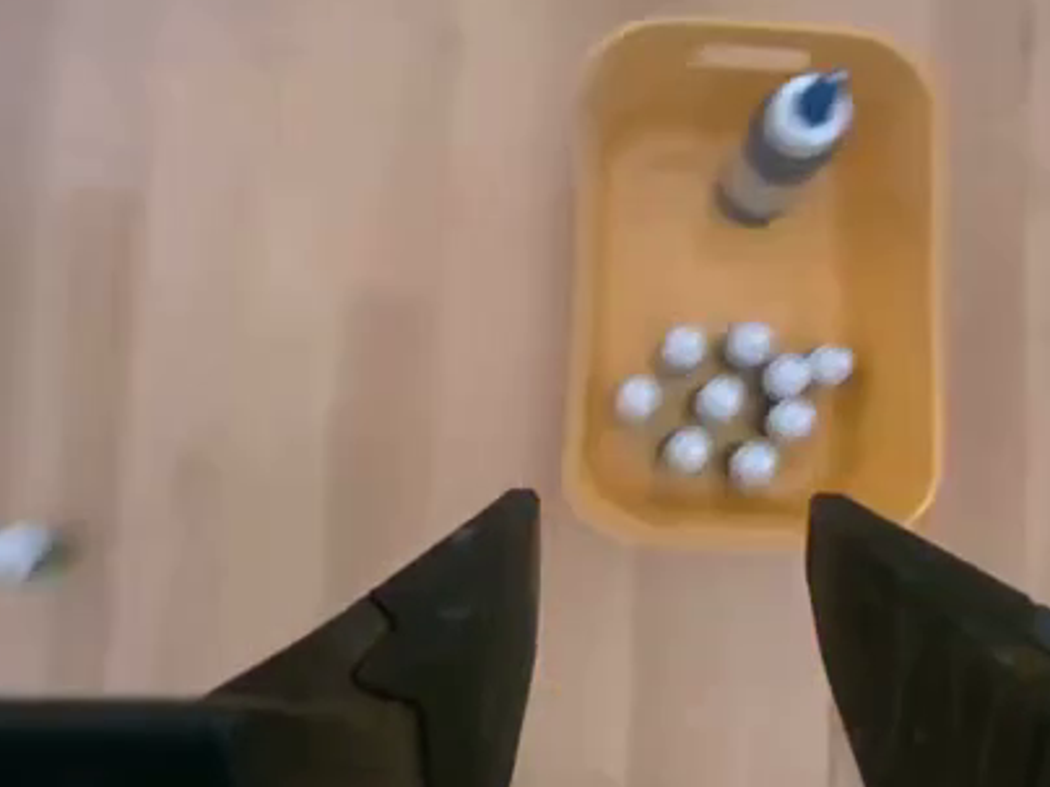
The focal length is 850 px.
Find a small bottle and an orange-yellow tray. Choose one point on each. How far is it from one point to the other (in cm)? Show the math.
Small bottle: at (801, 120), depth ≈ 30.9 cm
Orange-yellow tray: at (830, 274), depth ≈ 40.3 cm
Gap in the image plane ≈ 5.5 cm
Depth gap = 40.3 - 30.9 = 9.4 cm
Distance = √(gap in the image plane² + depth gap²) = √(5.5² + 9.4²) = 10.9 cm
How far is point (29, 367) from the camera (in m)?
0.38
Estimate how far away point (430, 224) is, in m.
0.40
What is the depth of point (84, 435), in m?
0.38
